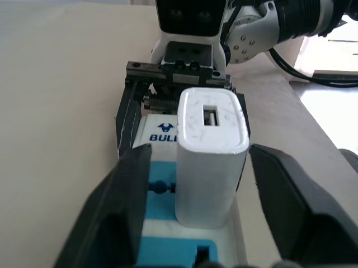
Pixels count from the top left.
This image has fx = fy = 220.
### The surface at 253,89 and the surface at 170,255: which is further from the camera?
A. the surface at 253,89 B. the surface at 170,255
A

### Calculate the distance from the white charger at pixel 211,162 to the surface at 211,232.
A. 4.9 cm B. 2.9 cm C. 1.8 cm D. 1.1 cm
A

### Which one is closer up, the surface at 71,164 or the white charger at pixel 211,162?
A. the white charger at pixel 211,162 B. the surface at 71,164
A

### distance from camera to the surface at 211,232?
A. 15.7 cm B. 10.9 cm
B

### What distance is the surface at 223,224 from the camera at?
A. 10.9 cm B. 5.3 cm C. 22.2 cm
A

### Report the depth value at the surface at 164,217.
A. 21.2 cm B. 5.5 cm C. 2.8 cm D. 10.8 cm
D

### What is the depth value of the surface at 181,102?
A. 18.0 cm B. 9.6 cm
B

